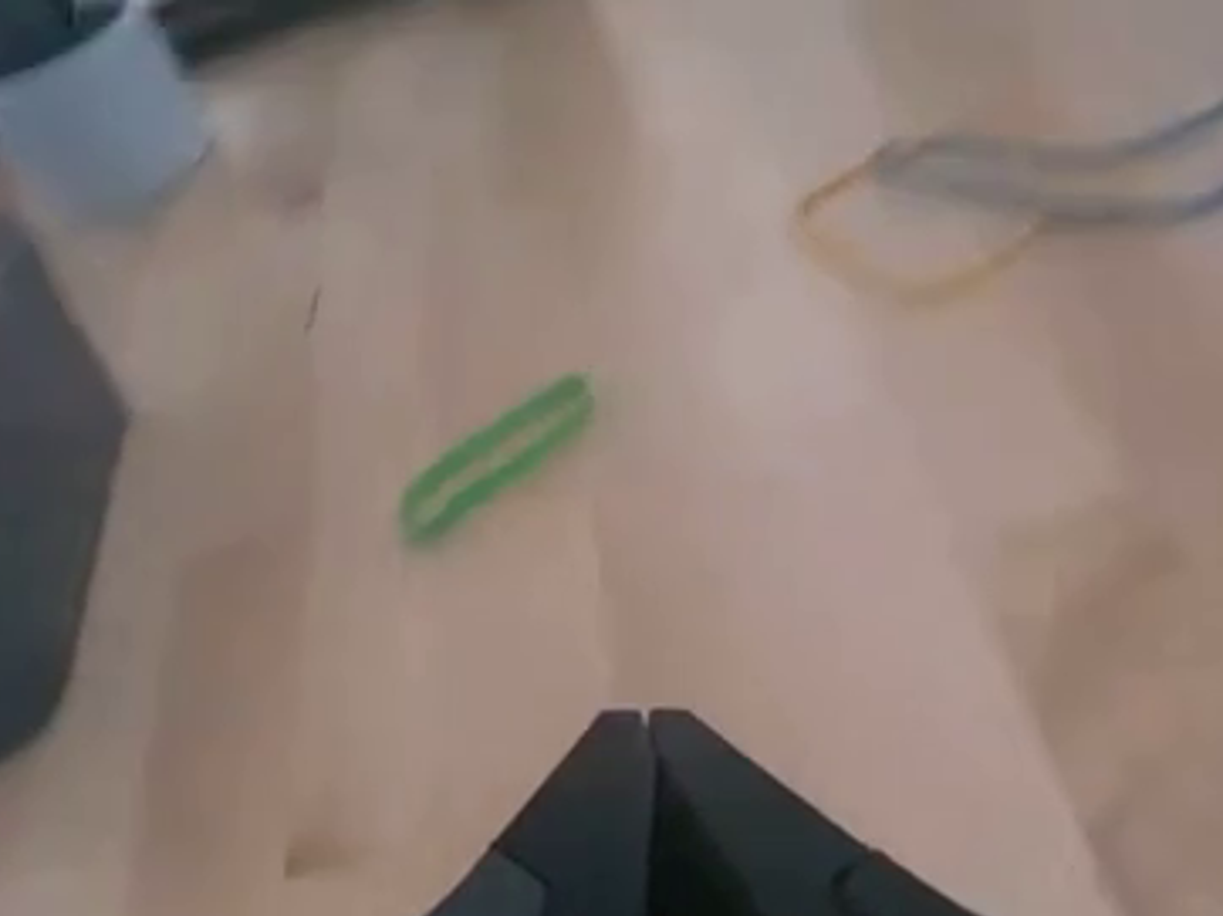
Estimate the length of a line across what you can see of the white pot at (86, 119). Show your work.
Physical size ≈ 9.2 cm
Edge pixels: (6, 159), (178, 72)
Apparent size = √((178 - 6)² + (159 - 72)²) = 193 px
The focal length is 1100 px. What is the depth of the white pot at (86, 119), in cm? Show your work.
Distance = focal length × physical size / apparent size = 1100 × 9.2 / 193 = 52.4 cm
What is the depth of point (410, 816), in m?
0.281
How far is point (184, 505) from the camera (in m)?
0.390
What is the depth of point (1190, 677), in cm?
24.2
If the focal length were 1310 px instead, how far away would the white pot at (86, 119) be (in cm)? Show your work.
Distance = focal length × physical size / apparent size = 1310 × 9.2 / 193 = 62.4 cm
